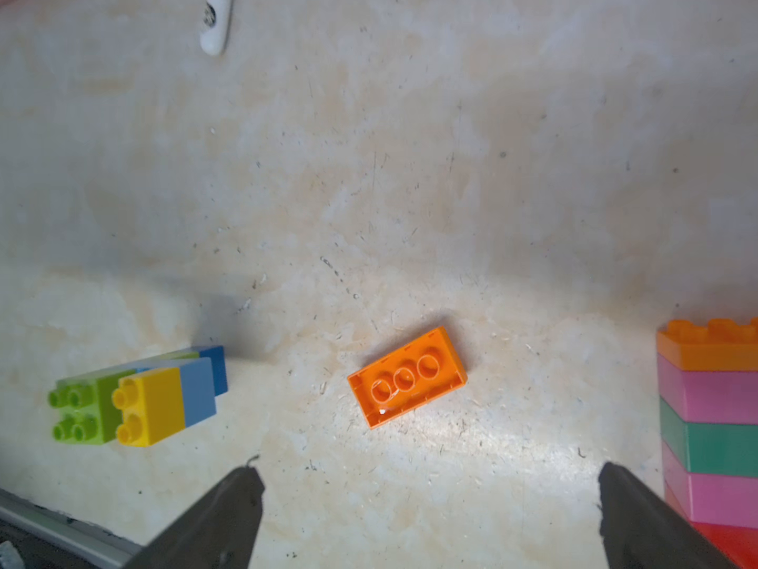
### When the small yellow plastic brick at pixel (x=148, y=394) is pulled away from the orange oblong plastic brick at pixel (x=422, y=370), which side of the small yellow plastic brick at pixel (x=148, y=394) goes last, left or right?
right

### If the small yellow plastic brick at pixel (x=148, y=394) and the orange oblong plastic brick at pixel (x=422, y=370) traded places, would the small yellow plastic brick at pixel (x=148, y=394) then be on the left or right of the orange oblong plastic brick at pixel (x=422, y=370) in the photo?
right

